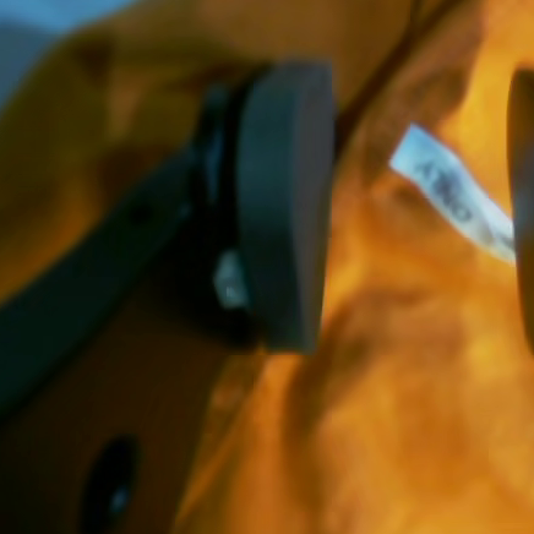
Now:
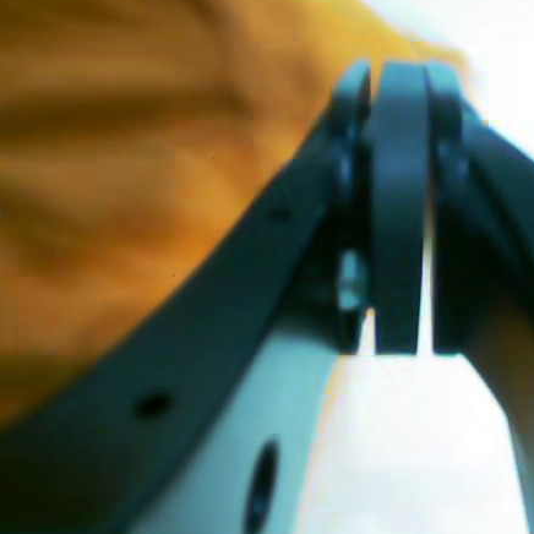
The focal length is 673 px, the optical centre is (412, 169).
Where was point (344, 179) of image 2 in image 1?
on the gripper
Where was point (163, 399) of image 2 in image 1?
on the gripper
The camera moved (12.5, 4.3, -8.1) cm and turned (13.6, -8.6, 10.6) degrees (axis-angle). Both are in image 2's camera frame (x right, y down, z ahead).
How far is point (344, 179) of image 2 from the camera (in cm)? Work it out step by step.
In image 1: it moves with the camera, so can't triangulate
Estimated depth ≈ 9.2 cm
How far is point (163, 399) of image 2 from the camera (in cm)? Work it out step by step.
In image 1: it moves with the camera, so can't triangulate
Estimated depth ≈ 5.9 cm
